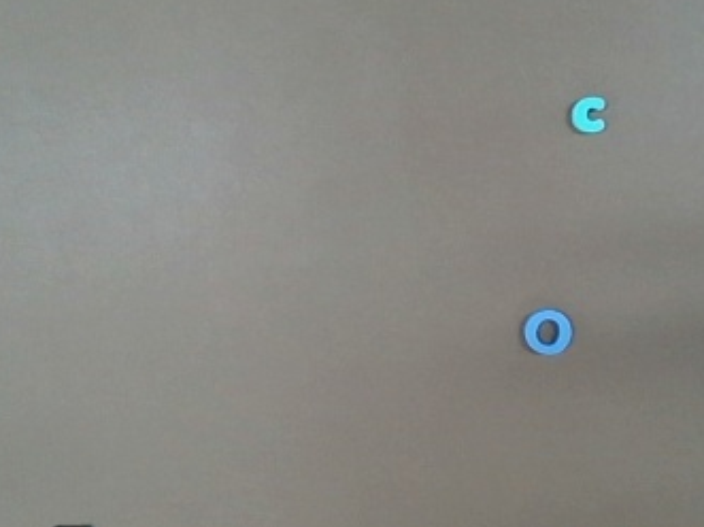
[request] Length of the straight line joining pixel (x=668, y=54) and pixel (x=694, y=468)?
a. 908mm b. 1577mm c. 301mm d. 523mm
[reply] c.
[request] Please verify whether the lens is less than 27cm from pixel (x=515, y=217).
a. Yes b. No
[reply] b.
